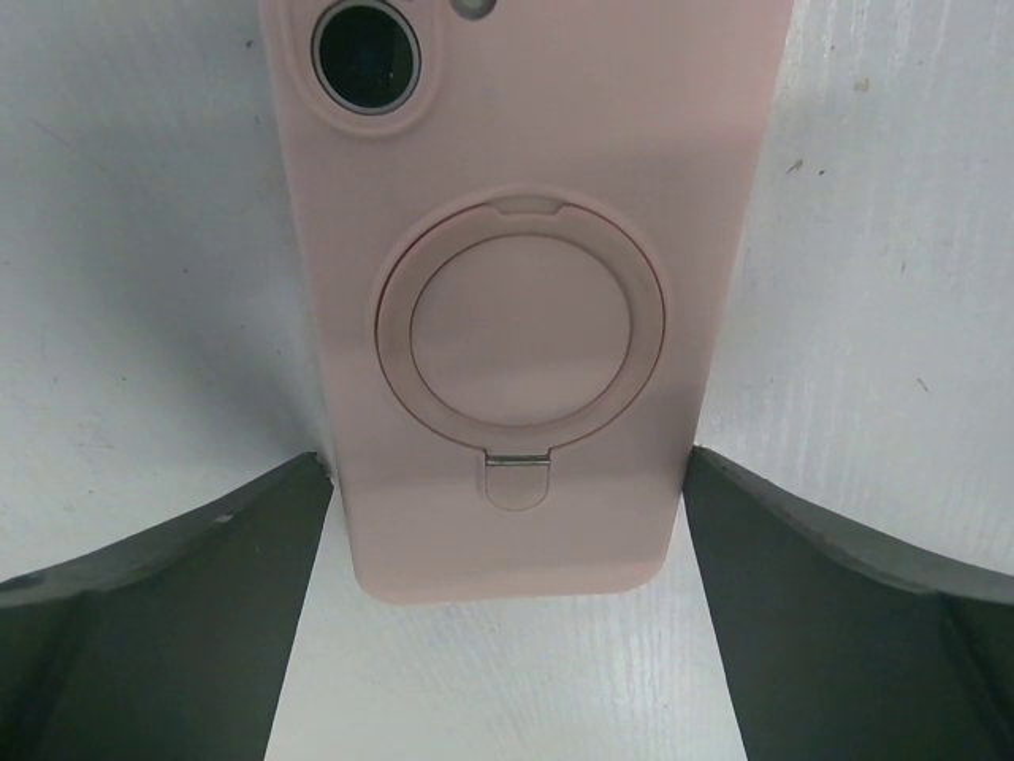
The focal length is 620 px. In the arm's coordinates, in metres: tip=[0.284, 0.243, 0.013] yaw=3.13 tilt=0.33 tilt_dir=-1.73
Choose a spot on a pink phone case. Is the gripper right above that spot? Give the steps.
Pink phone case: at (525, 237)
Going straight down, the gripper lands at: (503, 462)
Error right in the image ≈ 0.003 m
Error up in the image ≈ 0.059 m
Image right, in the arm's axes = (cos(yaw), sin(yaw)) = (cos(3.13), sin(3.13)) = (-1.000, 0.012)
Image up, in the arm's axes = (-sin(yaw), cos(yaw)) = (-0.012, -1.000)
Move = error right * image right + error up * image up = 0.003 * (-1.000, 0.012) + 0.059 * (-0.012, -1.000) = (-0.004, -0.059) m
New position = tip + move = (0.284, 0.243) + (-0.004, -0.059) = (0.280, 0.184) m
Distance to move = sqrt((-0.004)^2 + (-0.059)^2) = 0.059 m
Lined up (within 0.02 m)? 0.059 >= 0.02, so no
